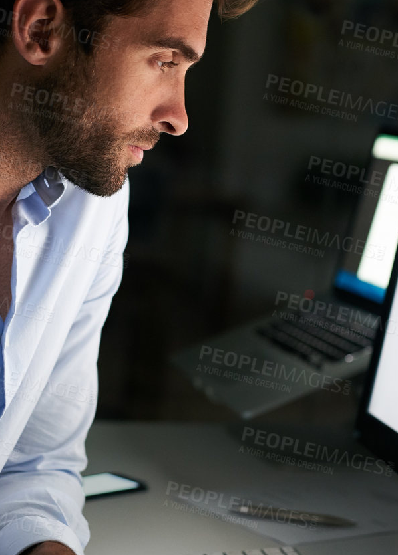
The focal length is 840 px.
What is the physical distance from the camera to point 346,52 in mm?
3095

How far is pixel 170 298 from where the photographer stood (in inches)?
127

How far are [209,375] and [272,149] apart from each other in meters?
1.70

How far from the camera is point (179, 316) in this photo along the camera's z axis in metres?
3.26

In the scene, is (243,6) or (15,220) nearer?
(15,220)

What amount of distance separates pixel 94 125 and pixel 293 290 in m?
2.19

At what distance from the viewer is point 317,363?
1.49 m

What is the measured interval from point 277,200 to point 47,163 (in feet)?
6.86

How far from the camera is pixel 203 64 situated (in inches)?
120

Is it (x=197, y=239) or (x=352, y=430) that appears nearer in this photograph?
(x=352, y=430)

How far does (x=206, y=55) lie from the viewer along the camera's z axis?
3.06 meters

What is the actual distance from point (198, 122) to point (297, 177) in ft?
1.40

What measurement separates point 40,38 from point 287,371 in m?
0.74

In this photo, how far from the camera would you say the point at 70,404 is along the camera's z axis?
120cm

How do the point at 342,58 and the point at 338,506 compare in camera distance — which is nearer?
the point at 338,506

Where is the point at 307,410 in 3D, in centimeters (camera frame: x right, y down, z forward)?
(42, 52, 330)

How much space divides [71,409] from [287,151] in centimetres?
212

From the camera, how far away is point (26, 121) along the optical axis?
112cm

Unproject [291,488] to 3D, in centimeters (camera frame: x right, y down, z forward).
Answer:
(13, 29, 118)

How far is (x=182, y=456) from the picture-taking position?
1281mm

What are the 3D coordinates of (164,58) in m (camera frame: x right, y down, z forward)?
(-0.05, -0.30, 1.13)

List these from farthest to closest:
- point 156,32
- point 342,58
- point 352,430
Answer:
point 342,58, point 352,430, point 156,32

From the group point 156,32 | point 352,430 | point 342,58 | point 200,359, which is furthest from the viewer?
point 342,58
